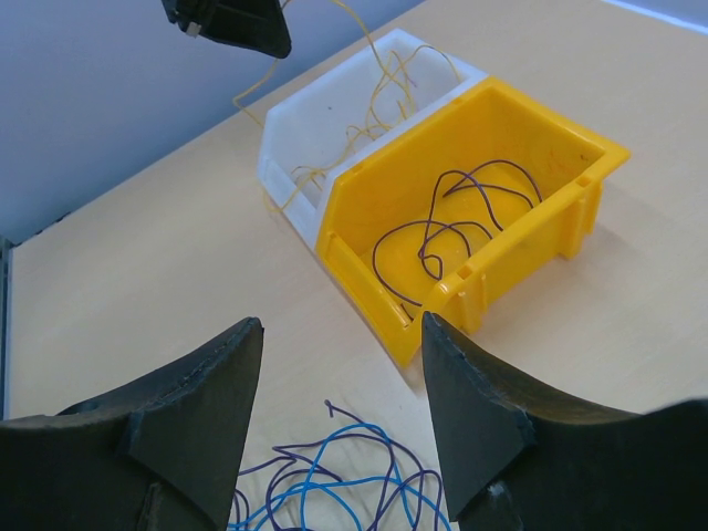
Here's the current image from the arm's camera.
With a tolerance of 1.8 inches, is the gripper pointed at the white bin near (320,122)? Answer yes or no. No.
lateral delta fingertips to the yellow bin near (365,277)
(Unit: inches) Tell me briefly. About 0.5 inches to the right.
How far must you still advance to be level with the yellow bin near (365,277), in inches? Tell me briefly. 4.1 inches along the approach axis.
